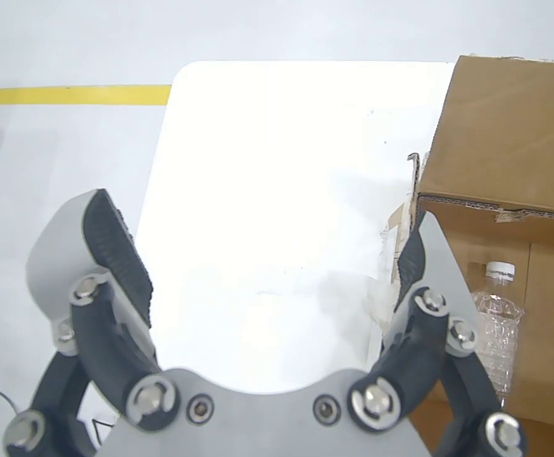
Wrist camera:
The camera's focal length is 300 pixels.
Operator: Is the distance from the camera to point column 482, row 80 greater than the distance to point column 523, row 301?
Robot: Nope.
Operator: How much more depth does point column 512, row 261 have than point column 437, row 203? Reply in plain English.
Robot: Point column 512, row 261 is farther by 10.9 cm.
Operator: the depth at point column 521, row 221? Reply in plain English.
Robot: 27.8 cm or so.
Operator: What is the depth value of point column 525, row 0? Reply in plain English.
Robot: 104.1 cm, roughly.
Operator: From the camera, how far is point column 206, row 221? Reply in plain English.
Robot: 49.1 cm from the camera.
